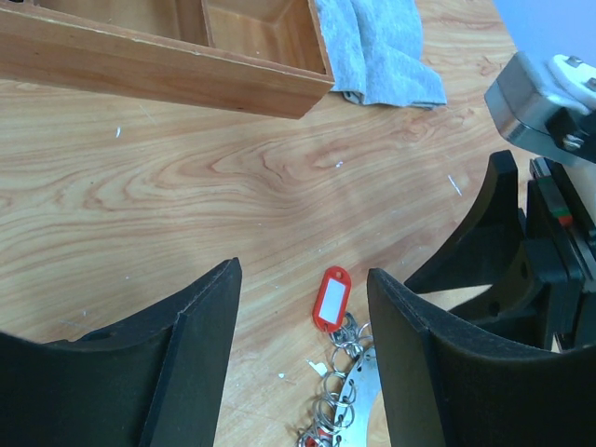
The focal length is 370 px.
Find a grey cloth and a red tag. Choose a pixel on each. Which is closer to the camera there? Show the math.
Grey cloth: at (373, 36), depth: about 33.5 cm
Red tag: at (333, 292), depth: about 25.7 cm
Comparison: 25.7 < 33.5
Closer to the camera: red tag
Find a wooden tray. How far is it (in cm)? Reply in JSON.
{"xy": [154, 47], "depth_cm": 18.7}
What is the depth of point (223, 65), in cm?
21.2
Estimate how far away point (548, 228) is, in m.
0.163
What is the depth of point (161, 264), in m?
0.203
